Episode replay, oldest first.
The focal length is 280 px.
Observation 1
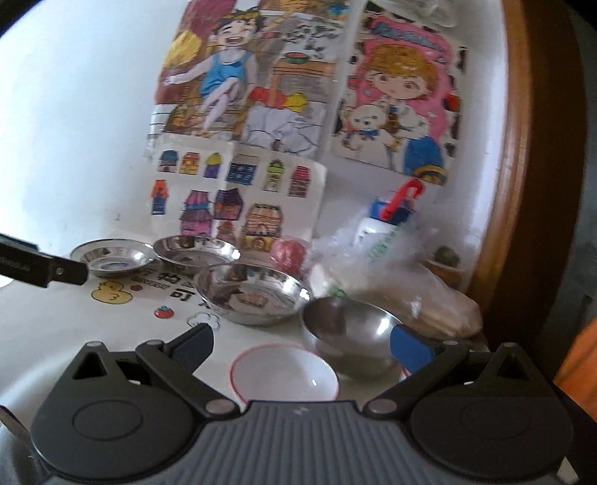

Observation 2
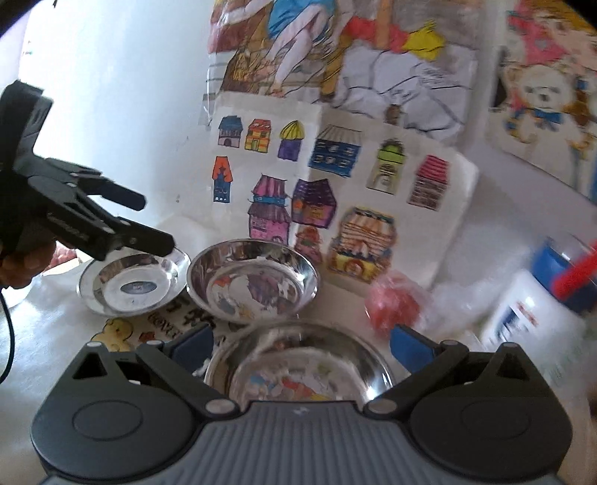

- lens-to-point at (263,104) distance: 337 mm
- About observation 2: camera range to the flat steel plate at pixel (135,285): 323 mm
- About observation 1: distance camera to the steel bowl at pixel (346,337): 308 mm
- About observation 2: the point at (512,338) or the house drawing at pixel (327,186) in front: the point at (512,338)
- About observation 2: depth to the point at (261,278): 359 mm
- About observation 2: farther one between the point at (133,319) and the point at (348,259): the point at (348,259)
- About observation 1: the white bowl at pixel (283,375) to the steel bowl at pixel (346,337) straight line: 102 mm
